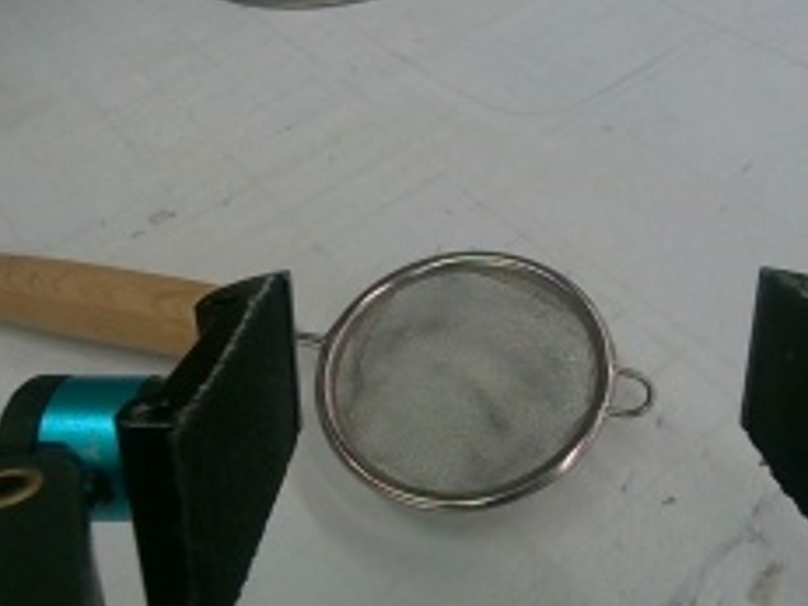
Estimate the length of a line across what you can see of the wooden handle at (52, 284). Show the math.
Actual size ≈ 2.0 cm
Edges: (45, 331), (57, 259)
Apparent size = √((57 − 45)² + (331 − 259)²) = 73 px
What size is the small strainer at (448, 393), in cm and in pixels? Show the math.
Actual size ≈ 6.9 cm
Edges: (349, 468), (582, 294)
Apparent size = √((582 − 349)² + (468 − 294)²) = 291 px
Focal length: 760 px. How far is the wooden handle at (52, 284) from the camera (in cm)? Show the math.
Distance = focal length × actual size ÷ apparent size = 760 × 2.0 ÷ 73 = 20.8 cm
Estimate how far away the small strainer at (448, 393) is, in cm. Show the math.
Distance = focal length × actual size ÷ apparent size = 760 × 6.9 ÷ 291 = 18.0 cm
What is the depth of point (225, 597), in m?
0.075
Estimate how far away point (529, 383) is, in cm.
18.3
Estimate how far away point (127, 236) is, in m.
0.239
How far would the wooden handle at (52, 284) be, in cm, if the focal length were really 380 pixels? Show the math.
Distance = focal length × actual size ÷ apparent size = 380 × 2.0 ÷ 73 = 10.4 cm
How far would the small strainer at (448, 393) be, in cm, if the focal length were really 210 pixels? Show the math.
Distance = focal length × actual size ÷ apparent size = 210 × 6.9 ÷ 291 = 5.0 cm
